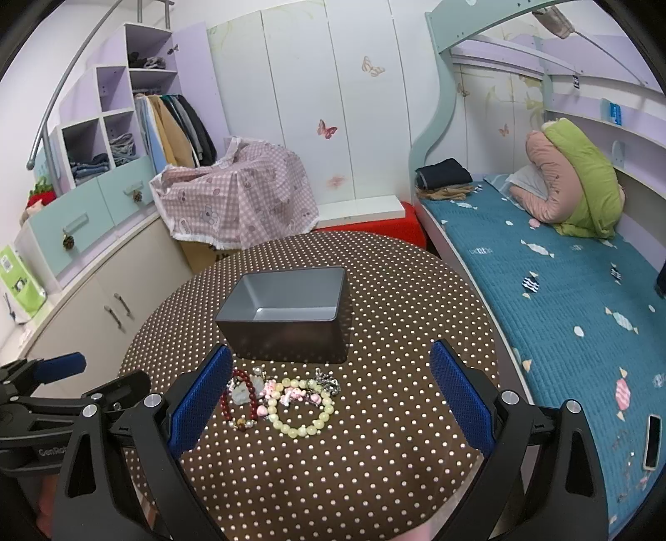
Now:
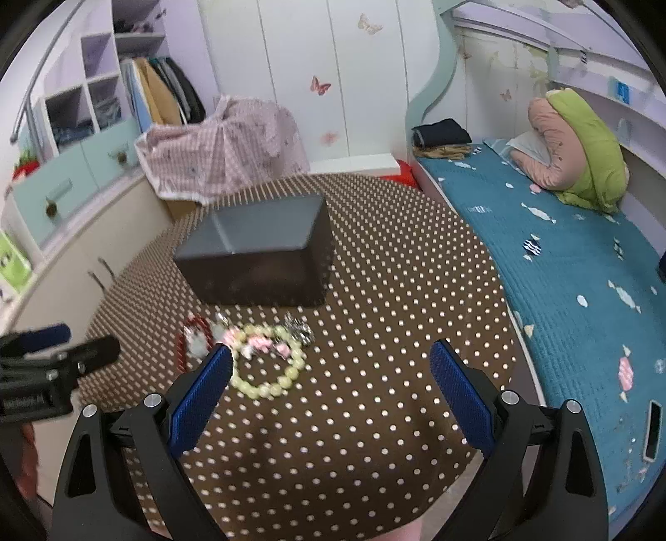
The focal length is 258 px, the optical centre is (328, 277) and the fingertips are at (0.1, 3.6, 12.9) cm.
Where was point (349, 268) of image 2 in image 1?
[366, 328]
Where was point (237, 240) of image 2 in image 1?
[267, 304]
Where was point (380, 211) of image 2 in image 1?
[392, 267]
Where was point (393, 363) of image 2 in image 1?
[403, 407]
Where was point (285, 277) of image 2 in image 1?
[313, 338]
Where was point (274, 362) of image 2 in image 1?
[308, 409]
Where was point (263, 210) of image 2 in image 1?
[290, 277]
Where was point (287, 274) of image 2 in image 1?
[315, 336]
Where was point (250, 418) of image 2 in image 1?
[291, 452]
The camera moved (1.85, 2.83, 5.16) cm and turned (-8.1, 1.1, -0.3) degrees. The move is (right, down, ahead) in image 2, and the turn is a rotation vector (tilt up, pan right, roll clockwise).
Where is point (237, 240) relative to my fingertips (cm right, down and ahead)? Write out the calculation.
Same point in image 1: (267, 304)
Lens distortion: too large to triangulate
Estimated depth: about 21.4 cm
Right of the camera: about -8.0 cm
Down from the camera: about -3.2 cm
From the fingertips = (right, down, depth) - fingertips = (-8.0, -3.2, 21.4) - (0.1, 3.6, 12.9) = (-8.1, -6.8, 8.5) cm
Would the fingertips close on that exact spot? no
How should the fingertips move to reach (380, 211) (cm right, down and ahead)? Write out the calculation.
Same point in image 1: (392, 267)
Lens distortion: too large to triangulate
Estimated depth: about 34.5 cm
Right of the camera: about 7.2 cm
Down from the camera: about -9.2 cm
From the fingertips = (right, down, depth) - fingertips = (7.2, -9.2, 34.5) - (0.1, 3.6, 12.9) = (7.1, -12.8, 21.6) cm
Would the fingertips close on that exact spot? no
